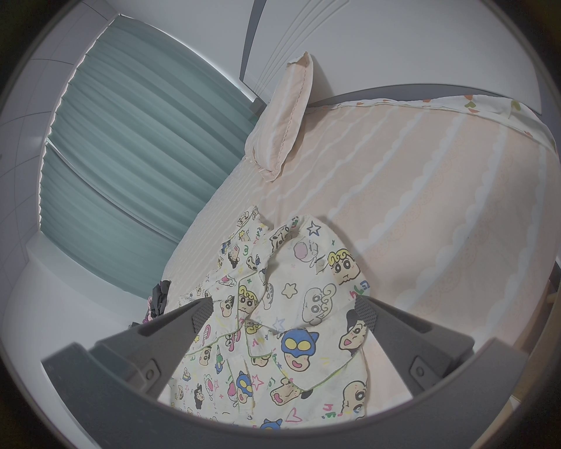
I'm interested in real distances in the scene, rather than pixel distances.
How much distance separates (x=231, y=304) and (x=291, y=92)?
0.591 metres

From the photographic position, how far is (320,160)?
32.7cm

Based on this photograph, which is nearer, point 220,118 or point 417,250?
point 417,250

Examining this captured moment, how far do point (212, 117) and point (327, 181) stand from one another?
4.931 ft

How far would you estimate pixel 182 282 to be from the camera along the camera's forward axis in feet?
1.994

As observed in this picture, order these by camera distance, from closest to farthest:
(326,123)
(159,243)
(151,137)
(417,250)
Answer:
(417,250)
(326,123)
(151,137)
(159,243)

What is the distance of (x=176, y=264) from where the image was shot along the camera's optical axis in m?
0.951

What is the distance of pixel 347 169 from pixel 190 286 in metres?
0.637

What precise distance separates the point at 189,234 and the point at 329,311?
127.2 centimetres

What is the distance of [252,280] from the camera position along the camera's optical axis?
24.8 cm

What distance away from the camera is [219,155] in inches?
54.34

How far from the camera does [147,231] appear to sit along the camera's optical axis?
144.4cm

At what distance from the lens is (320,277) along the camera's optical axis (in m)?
0.174

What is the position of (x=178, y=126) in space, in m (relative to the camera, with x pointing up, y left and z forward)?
(0.919, 0.963, 1.098)

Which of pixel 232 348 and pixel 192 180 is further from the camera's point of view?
pixel 192 180

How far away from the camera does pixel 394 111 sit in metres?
0.225

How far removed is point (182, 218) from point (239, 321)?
5.603 feet

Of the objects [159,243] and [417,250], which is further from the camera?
[159,243]

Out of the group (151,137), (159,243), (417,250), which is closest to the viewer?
(417,250)

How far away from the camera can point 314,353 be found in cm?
11.2

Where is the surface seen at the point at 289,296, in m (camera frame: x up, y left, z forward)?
(-0.098, -0.013, 0.194)

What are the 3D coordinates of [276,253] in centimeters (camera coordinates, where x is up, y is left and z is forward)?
(-4.5, 0.5, 23.1)

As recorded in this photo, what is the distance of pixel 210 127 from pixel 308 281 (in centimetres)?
160.8
